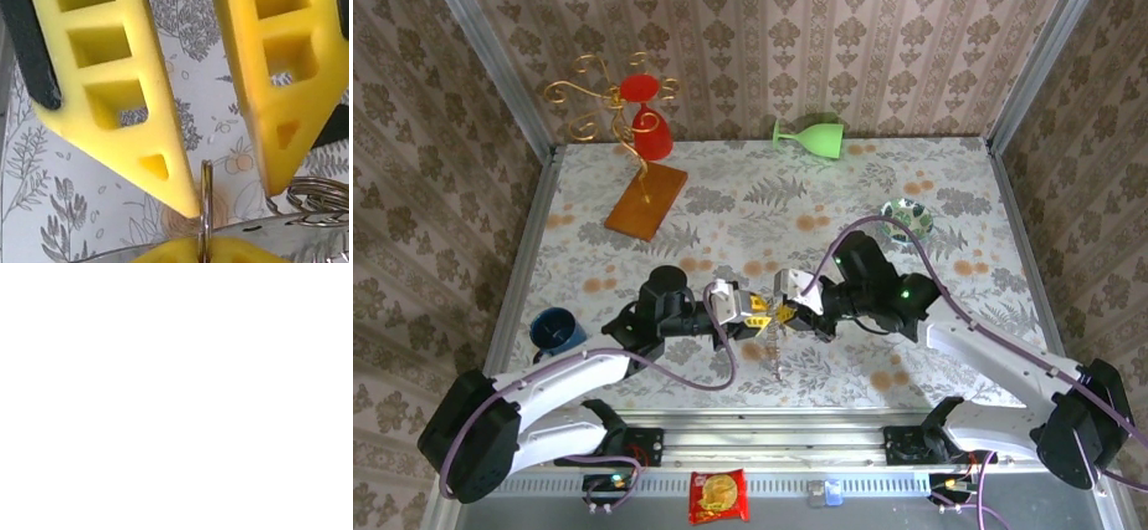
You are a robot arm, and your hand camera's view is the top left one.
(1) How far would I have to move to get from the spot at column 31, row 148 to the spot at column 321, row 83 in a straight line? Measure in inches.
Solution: My estimate is 9.3 inches.
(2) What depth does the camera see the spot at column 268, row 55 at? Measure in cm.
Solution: Close to 9.9 centimetres.
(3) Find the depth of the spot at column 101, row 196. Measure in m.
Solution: 0.288 metres, roughly.
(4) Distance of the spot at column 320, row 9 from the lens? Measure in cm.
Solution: 9.3 centimetres, roughly.
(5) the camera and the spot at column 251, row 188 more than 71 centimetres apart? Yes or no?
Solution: No.
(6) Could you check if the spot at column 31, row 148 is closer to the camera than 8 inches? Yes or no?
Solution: No.
